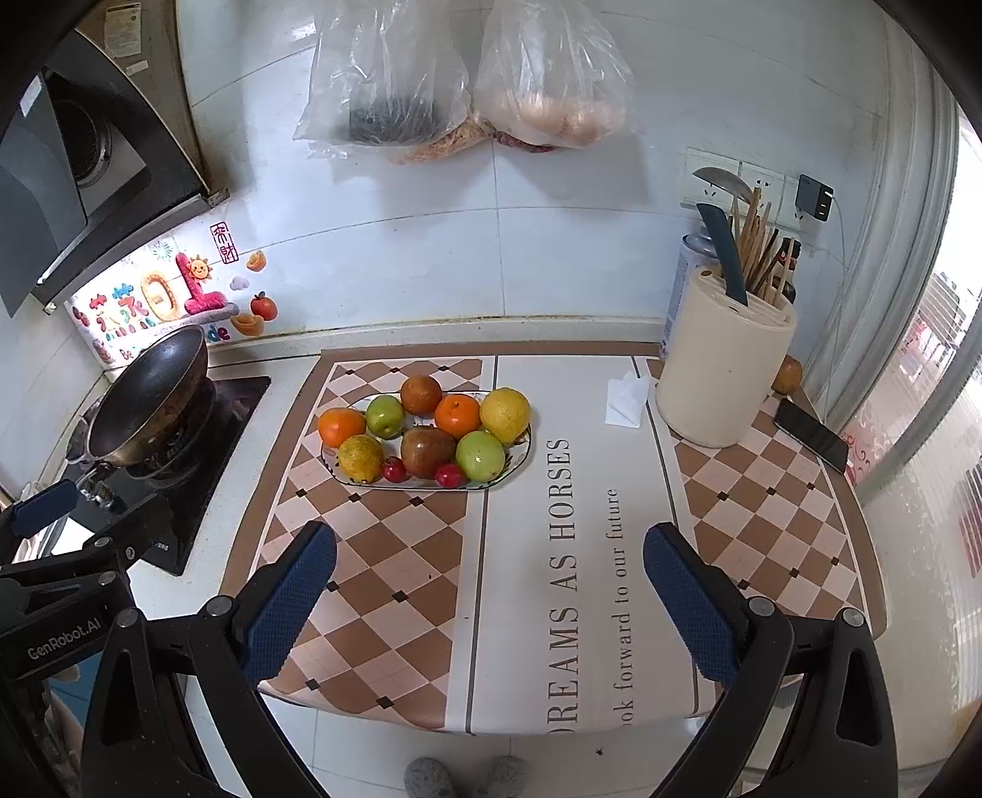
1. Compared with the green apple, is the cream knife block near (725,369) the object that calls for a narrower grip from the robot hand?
no
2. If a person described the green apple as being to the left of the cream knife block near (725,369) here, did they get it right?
yes
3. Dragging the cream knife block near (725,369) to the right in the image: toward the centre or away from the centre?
away from the centre
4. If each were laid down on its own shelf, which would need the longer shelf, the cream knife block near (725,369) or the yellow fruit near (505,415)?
the cream knife block
